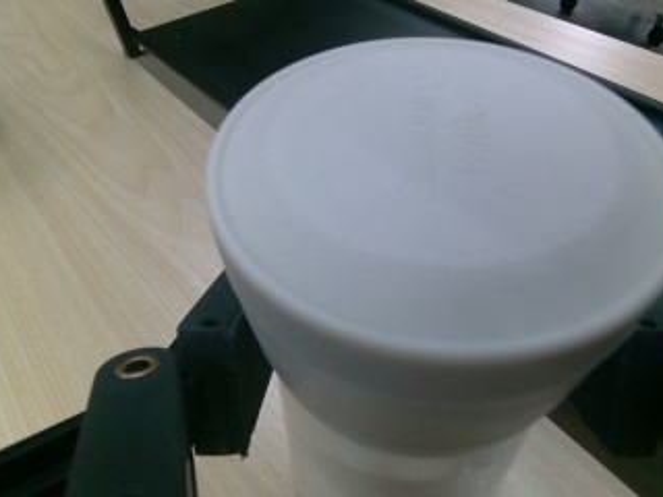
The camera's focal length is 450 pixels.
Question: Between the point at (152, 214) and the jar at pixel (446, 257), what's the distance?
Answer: Roughly 0.230 m.

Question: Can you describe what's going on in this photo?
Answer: A white container with a wide, round top is seen close up from above, with black gripper parts on either side of it. Behind it, a dark flat tray-like object rests on a light wood-grain surface.

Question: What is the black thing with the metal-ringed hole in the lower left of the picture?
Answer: It looks like part of the robot gripper, a black finger or linkage with a metal-lined hole.

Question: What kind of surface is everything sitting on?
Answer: It's a light-coloured surface with a wood-grain pattern.

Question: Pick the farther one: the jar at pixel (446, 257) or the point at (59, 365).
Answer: The point at (59, 365).

